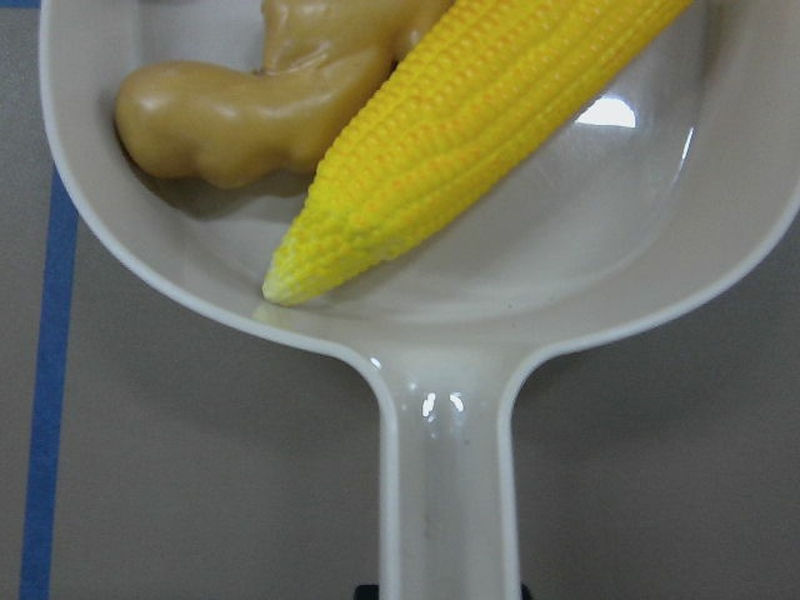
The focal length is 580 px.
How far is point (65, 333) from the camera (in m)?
0.200
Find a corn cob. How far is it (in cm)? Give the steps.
Location: (504, 69)
Opposite edges: (402, 63), (501, 175)
Size in the image = √((501 - 402)² + (175 - 63)²) = 149 px
Real size ≈ 4.4 cm
Depth = focal length × real size / size in the image = 580 × 4.4 / 149 = 17.1 cm
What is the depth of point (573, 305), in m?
0.183
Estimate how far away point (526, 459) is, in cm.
19.9
